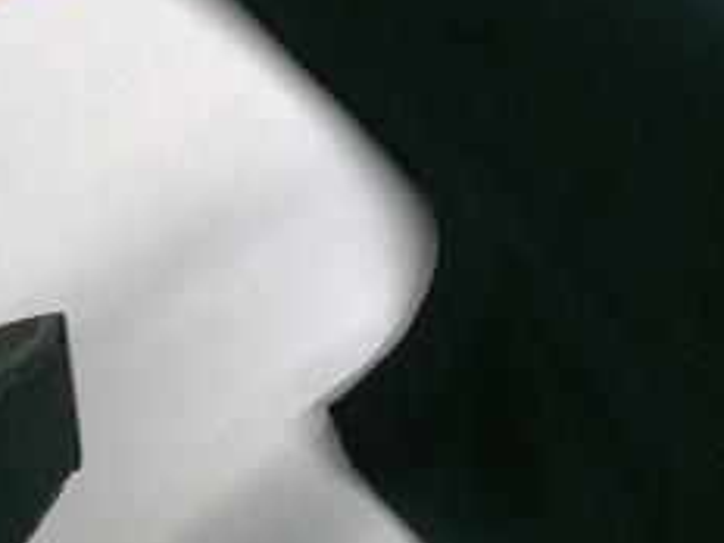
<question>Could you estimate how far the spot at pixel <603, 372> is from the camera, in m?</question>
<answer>0.194</answer>
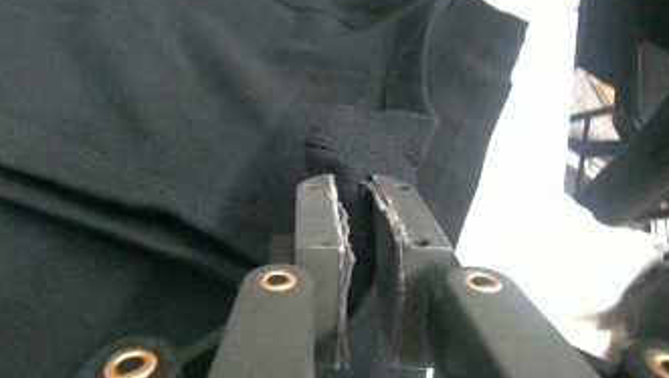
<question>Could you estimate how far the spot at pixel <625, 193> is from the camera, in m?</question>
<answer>0.499</answer>
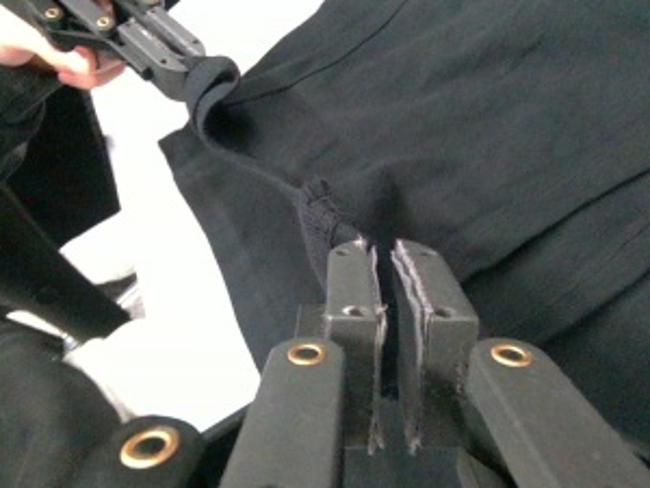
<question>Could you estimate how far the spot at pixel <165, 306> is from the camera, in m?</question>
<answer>0.262</answer>
